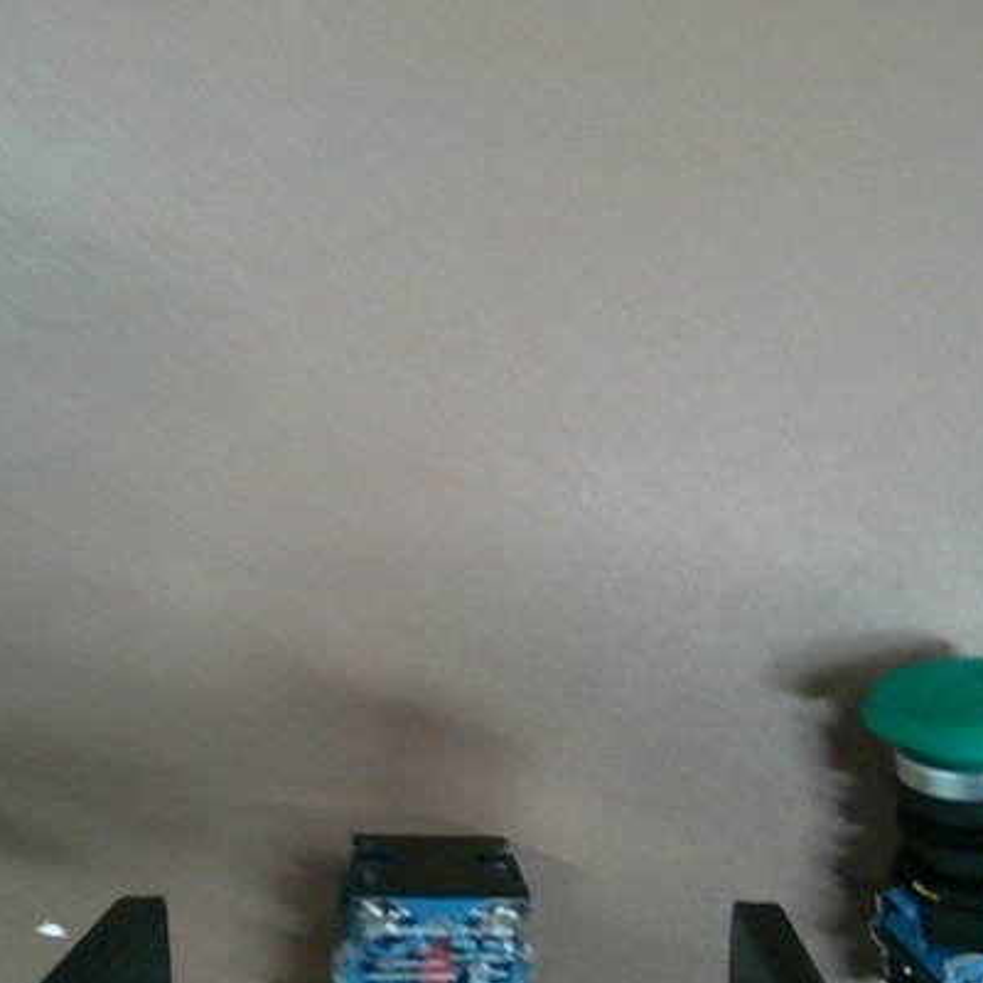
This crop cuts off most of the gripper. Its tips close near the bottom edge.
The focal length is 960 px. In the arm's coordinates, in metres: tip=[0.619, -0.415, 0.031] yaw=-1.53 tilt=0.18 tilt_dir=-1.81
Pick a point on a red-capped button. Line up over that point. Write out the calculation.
Red-capped button: at (426, 981)
Where the gripper would land: (446, 934)
Offset right in the image: about -0.004 m
Offset up in the image: about -0.009 m
Image right, in the arm's axes = (cos(yaw), sin(yaw)) = (cos(-1.53), sin(-1.53)) = (0.041, -0.999)
Image up, in the arm's axes = (-sin(yaw), cos(yaw)) = (0.999, 0.041)
Move = offset right * image right + offset up * image up = -0.004 * (0.041, -0.999) + (-0.009) * (0.999, 0.041) = (-0.009, 0.004) m
Goal = tip + move = (0.619, -0.415) + (-0.009, 0.004) = (0.610, -0.411) m
Distance to move = sqrt((-0.009)^2 + 0.004^2) = 0.010 m
Lined up already (within 0.02 m)? 0.010 < 0.02, so yes
